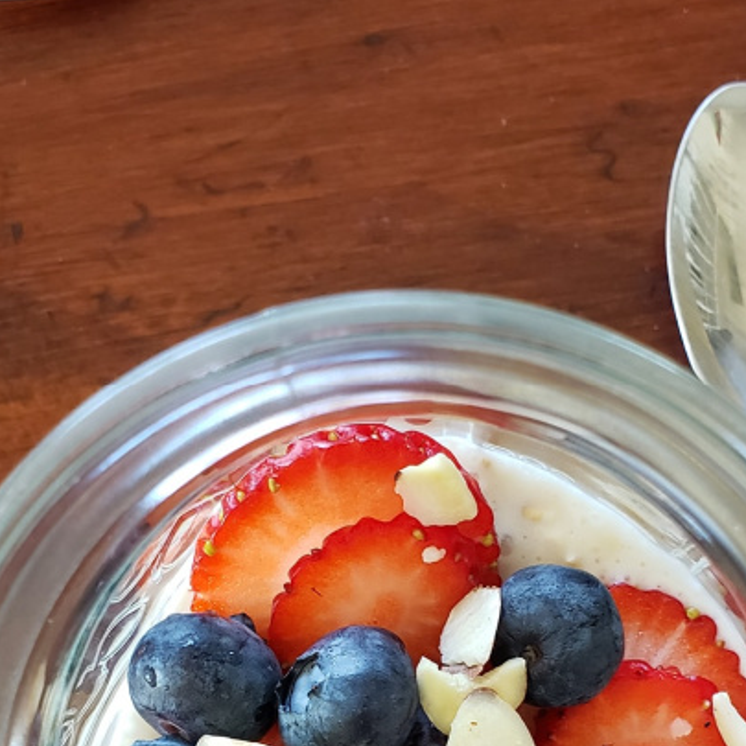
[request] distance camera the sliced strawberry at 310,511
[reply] 219 mm
